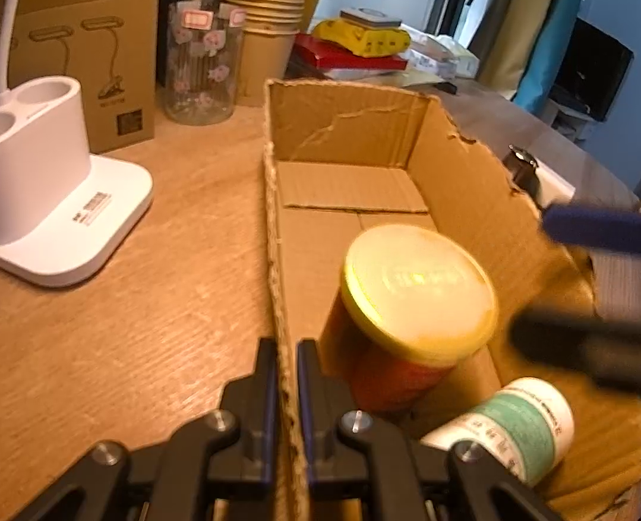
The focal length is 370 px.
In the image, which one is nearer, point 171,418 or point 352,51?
point 171,418

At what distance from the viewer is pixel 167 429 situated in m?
0.120

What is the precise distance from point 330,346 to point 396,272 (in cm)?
3.7

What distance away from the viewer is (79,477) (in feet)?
0.168

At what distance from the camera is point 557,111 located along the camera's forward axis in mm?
1025

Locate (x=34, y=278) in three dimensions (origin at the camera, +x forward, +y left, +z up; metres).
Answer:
(0.137, 0.138, -0.009)

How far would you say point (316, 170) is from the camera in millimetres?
260

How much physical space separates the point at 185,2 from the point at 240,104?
118mm

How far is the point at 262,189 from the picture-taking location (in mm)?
238

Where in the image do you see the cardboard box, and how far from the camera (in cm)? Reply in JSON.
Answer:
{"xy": [345, 185], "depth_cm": 25.2}

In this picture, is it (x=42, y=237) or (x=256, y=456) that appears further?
(x=42, y=237)

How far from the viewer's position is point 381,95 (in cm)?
23.6

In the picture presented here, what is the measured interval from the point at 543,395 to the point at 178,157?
0.860ft

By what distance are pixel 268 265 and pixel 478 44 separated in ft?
4.036

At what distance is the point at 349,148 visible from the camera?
0.261 meters

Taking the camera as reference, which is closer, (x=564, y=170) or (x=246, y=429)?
(x=246, y=429)

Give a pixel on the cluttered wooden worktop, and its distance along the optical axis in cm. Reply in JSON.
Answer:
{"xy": [47, 351], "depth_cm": 12.3}

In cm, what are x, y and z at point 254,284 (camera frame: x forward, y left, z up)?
(18.1, 3.3, -1.2)

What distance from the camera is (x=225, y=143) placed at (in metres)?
0.271
